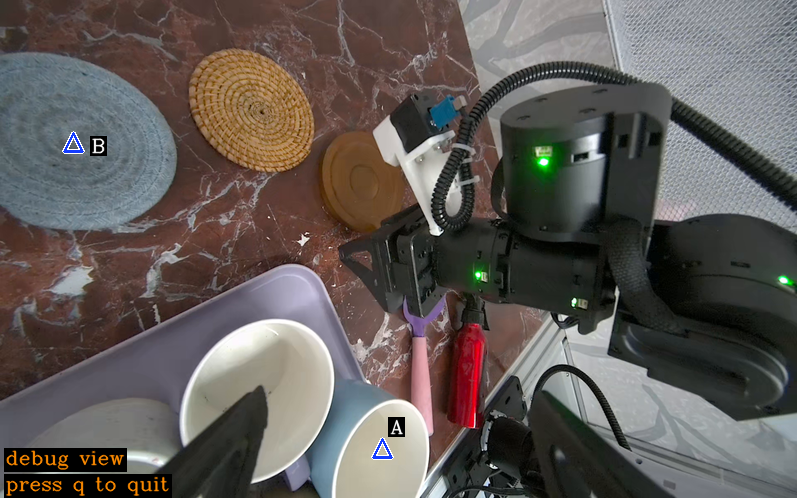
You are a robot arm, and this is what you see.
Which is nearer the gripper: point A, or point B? point A
